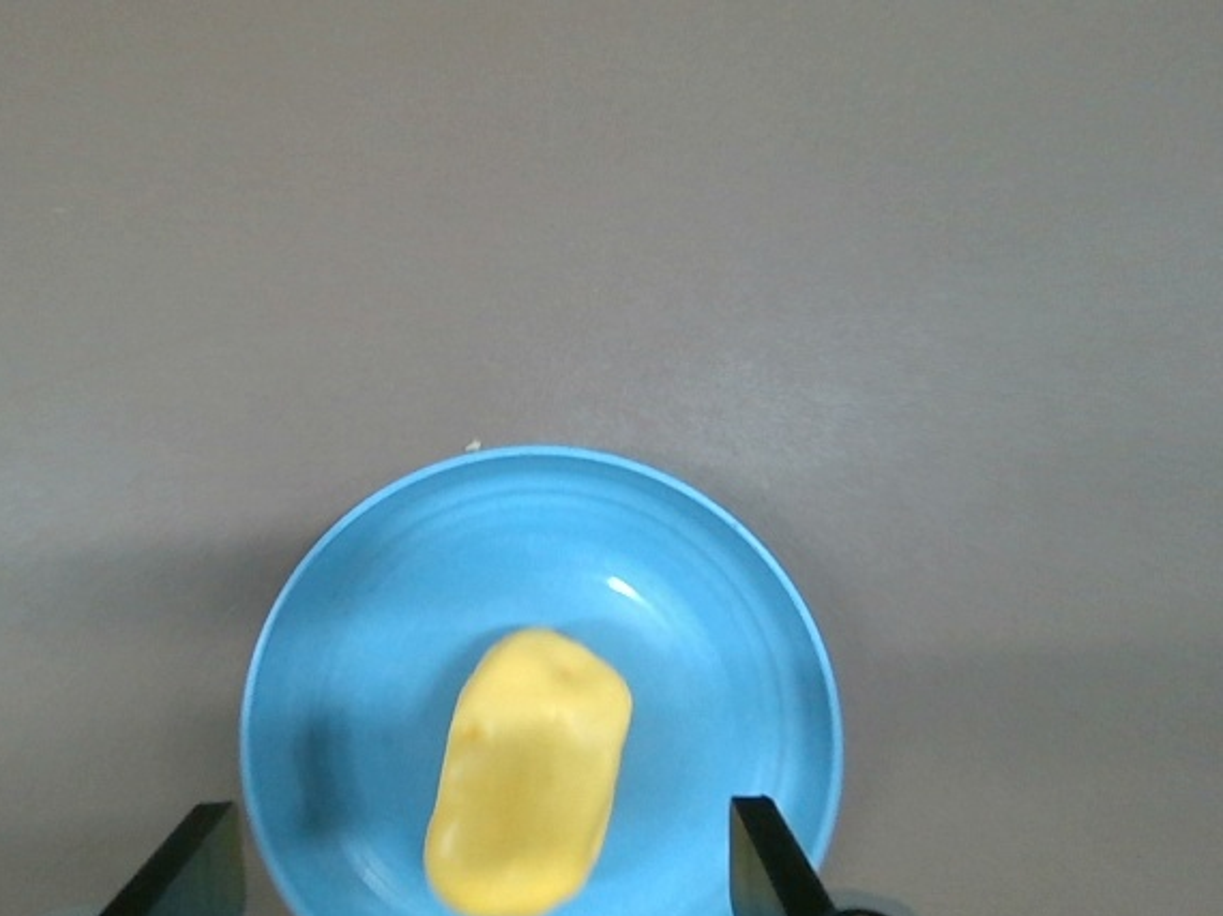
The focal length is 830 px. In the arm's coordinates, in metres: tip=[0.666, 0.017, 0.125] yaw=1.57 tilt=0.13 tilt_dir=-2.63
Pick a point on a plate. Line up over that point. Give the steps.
Plate: at (591, 545)
Where the gripper would land: (521, 718)
Gap right in the image ≈ 0.022 m
Gap up in the image ≈ 0.050 m
Image right, in the arm's axes = (cos(yaw), sin(yaw)) = (cos(1.57), sin(1.57)) = (0.001, 1.000)
Image up, in the arm's axes = (-sin(yaw), cos(yaw)) = (-1.000, 0.001)
Move = gap right × image right + gap up × image up = 0.022 × (0.001, 1.000) + 0.050 × (-1.000, 0.001) = (-0.050, 0.022) m
Target = tip + move = (0.666, 0.017) + (-0.050, 0.022) = (0.616, 0.039) m
Length of the move = √((-0.050)² + 0.022²) = 0.055 m
Lined up already (within 0.02 m)? 0.055 ≥ 0.02, so no
